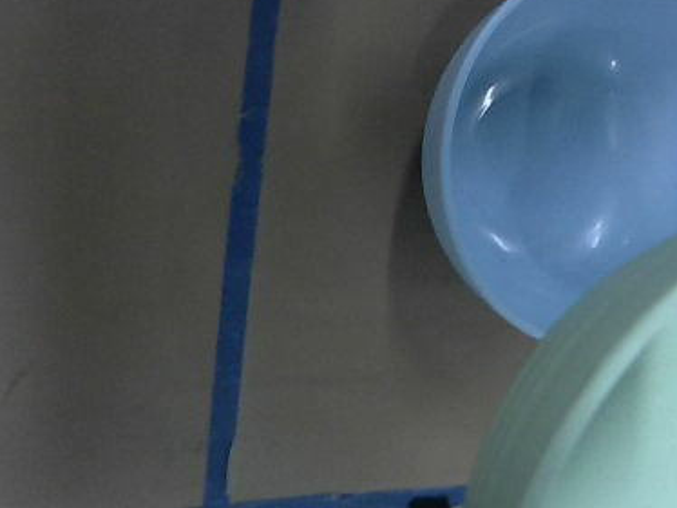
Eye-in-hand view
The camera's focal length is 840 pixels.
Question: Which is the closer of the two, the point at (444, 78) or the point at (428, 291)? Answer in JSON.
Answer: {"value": "point at (444, 78)"}

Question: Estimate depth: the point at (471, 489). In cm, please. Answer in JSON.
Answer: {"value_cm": 14.4}

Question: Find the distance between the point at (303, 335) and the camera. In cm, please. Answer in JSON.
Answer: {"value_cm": 31.6}

